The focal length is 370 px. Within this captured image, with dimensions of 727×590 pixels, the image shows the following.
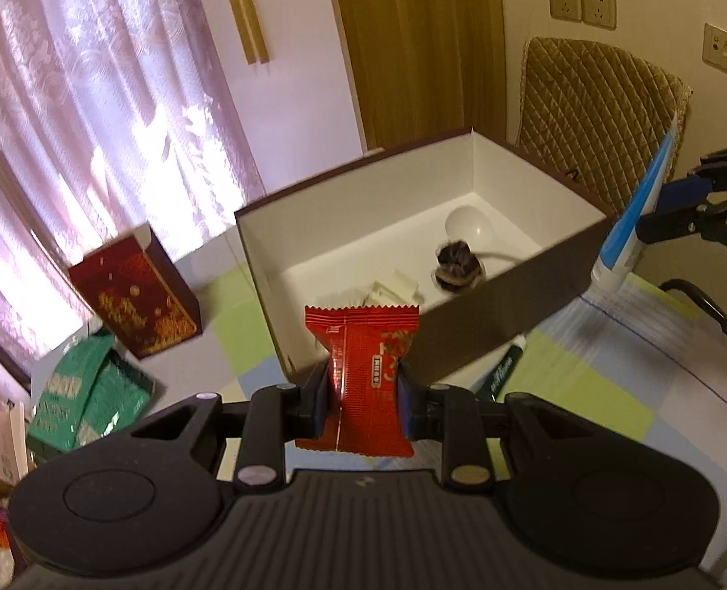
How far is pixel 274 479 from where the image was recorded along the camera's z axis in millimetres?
60

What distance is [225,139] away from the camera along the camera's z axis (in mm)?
1253

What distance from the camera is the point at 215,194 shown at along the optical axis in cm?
136.9

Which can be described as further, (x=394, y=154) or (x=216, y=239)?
(x=216, y=239)

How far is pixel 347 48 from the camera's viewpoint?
53.3 cm

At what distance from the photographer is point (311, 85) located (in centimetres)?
69.9

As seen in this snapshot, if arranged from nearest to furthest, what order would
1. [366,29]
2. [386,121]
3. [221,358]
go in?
[221,358]
[366,29]
[386,121]

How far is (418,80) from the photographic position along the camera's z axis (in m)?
0.661

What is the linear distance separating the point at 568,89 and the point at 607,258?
2.336 feet

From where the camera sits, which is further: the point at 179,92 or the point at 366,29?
the point at 179,92

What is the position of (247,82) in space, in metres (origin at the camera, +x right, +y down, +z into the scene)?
(-0.363, -0.660, 0.958)

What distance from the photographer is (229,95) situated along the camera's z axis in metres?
1.153

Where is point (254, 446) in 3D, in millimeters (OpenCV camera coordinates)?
(-23, 32, 70)

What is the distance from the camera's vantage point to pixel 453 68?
69.8cm

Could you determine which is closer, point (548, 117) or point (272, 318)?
point (272, 318)

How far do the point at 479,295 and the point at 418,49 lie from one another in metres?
0.604

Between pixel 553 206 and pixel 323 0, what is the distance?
1.701ft

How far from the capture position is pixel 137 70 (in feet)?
2.933

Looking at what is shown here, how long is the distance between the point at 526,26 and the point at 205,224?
4.501 ft

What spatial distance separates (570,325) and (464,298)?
18.5 centimetres

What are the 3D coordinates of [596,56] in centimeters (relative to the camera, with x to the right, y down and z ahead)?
(50.4, -50.9, 54.0)

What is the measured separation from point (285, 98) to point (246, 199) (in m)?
0.701

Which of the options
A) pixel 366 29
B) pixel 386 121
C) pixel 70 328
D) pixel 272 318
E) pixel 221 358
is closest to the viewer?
pixel 272 318
